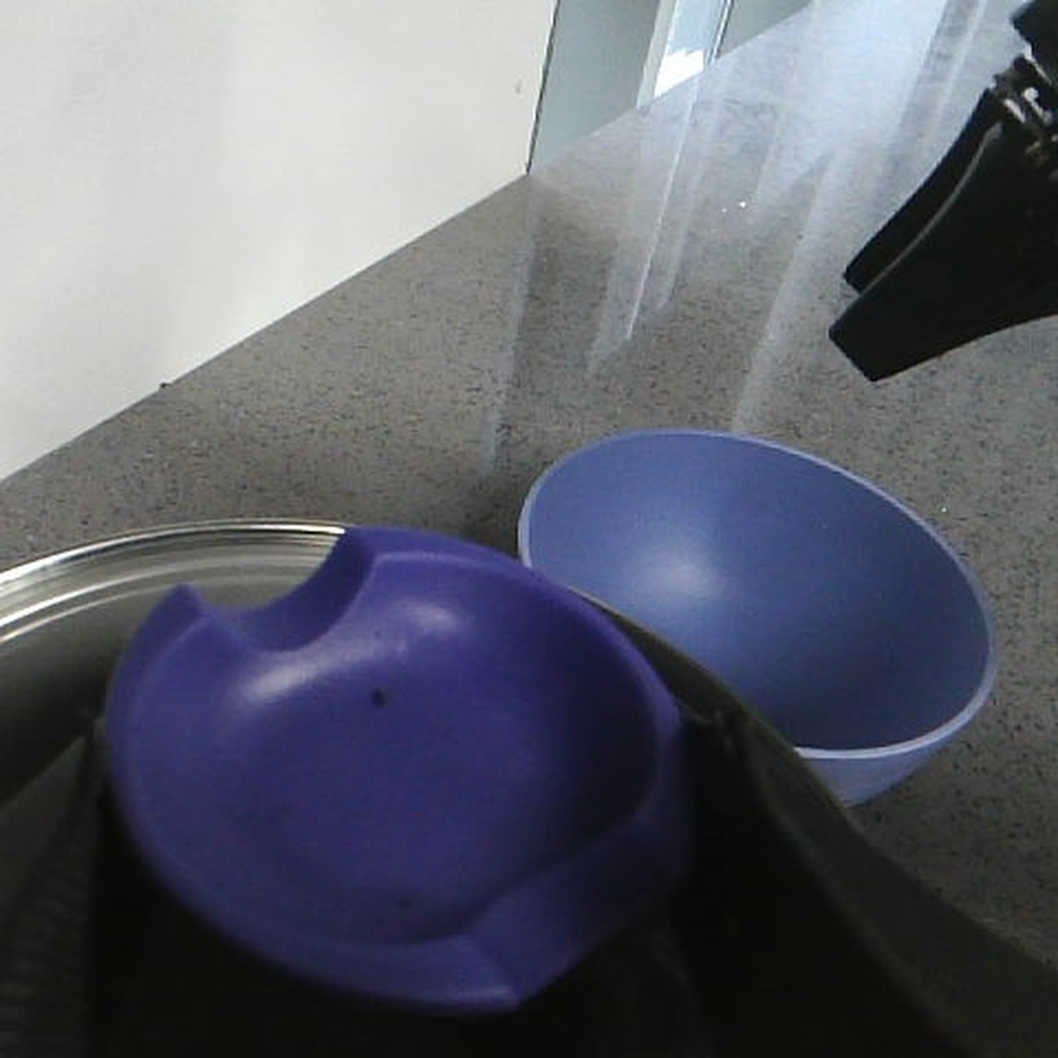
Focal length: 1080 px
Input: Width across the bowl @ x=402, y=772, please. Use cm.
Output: It's about 5.9 cm across.
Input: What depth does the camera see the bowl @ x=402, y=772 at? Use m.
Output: About 0.117 m from the camera.
